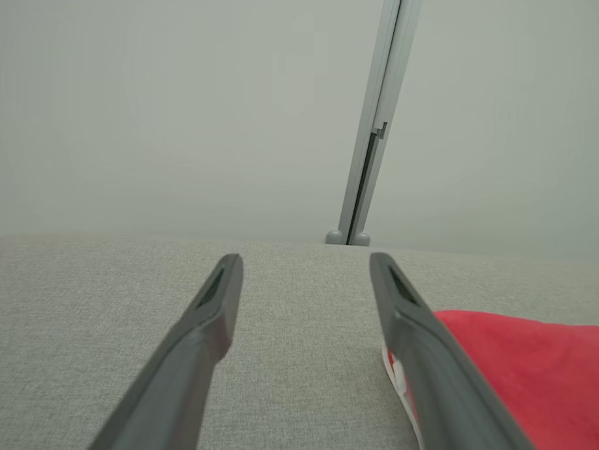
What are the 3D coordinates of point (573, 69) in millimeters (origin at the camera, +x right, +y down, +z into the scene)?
(598, -342, 659)

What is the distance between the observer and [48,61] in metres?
0.575

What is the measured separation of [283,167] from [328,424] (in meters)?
0.565

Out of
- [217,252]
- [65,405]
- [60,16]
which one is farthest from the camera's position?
[60,16]

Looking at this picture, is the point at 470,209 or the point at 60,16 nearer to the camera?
the point at 60,16

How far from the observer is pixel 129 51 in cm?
58.4

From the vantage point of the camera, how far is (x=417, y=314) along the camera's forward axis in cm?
7.6

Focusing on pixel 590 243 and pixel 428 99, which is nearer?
pixel 428 99

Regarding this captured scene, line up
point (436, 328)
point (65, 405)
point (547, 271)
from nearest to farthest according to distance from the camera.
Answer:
point (436, 328)
point (65, 405)
point (547, 271)

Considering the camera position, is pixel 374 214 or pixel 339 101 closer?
pixel 339 101

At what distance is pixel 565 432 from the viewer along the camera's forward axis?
174 mm

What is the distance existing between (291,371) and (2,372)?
0.197m

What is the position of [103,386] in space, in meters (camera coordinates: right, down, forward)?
(-0.129, 0.107, 0.207)

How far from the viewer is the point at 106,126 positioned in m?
0.632

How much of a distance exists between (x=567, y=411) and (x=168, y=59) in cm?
71.4

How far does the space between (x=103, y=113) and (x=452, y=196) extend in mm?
772

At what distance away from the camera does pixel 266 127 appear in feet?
2.170

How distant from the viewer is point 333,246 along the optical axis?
0.442 m

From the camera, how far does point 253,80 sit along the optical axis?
0.624 meters

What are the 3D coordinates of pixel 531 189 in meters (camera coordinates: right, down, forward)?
(0.589, -0.091, 0.777)

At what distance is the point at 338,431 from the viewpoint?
0.635 feet

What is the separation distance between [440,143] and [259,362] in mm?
651

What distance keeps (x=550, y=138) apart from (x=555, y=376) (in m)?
0.744
